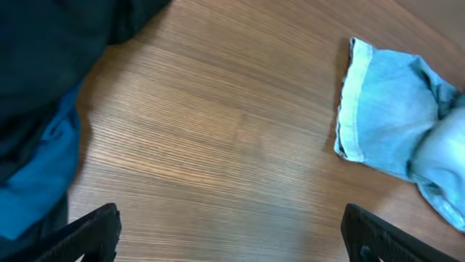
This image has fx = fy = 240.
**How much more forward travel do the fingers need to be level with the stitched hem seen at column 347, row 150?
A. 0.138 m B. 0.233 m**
B

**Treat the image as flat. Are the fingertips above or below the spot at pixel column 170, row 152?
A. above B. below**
B

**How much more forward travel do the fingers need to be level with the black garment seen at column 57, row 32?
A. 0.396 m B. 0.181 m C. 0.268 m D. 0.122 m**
D

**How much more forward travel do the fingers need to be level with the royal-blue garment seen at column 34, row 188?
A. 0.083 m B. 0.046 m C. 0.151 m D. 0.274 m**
A

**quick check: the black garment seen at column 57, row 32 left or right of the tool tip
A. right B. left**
B

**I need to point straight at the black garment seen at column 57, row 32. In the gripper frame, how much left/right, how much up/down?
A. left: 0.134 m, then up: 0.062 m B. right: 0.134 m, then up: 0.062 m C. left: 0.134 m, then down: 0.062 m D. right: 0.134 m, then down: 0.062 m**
A

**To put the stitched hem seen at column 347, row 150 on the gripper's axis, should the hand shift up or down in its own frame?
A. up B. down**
B

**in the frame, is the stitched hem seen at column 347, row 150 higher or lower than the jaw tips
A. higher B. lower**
A

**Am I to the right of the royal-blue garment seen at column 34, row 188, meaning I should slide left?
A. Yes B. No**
A

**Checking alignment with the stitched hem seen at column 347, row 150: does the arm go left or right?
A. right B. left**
A

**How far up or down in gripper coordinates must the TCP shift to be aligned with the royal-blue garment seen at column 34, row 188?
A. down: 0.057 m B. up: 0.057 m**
A

